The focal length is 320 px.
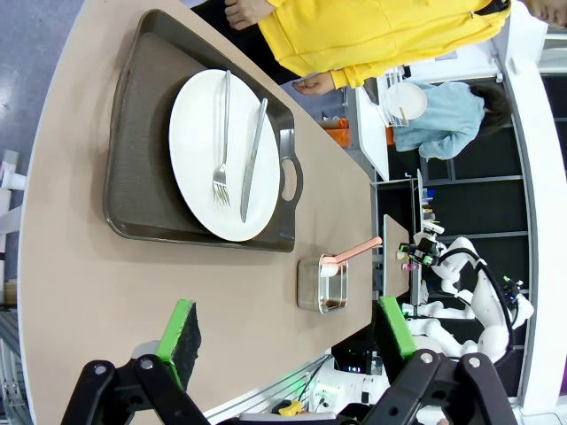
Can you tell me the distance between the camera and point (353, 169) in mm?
1089

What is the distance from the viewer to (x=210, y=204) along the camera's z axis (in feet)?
1.386

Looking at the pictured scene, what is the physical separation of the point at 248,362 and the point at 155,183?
0.325 metres

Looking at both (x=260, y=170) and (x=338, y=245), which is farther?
(x=338, y=245)

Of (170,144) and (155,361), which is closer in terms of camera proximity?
(155,361)

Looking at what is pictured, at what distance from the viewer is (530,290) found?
10.870ft

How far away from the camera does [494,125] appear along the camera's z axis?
1656mm

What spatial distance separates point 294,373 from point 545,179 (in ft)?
13.348

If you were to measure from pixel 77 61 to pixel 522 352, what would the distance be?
4990 mm

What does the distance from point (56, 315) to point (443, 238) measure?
4904 millimetres

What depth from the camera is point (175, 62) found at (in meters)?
0.390

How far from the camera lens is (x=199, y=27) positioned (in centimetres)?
43.2

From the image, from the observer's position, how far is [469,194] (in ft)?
13.642

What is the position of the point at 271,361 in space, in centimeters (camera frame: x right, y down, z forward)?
(-2.0, 26.6, 55.4)

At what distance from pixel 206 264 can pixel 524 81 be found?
4.835m

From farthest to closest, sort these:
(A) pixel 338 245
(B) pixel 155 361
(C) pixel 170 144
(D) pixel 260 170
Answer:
(A) pixel 338 245 > (D) pixel 260 170 > (C) pixel 170 144 > (B) pixel 155 361

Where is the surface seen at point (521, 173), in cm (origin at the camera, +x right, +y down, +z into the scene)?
(336.6, -62.5, 362.2)

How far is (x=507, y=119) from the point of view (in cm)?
160.9

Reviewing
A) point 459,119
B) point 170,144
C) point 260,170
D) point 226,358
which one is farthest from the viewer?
point 459,119

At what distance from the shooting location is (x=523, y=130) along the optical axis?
10.767ft

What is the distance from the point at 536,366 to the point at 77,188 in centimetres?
473.0

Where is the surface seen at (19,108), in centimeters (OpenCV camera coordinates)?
(-100.3, -41.6, 87.8)

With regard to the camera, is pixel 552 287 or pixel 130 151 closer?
pixel 130 151
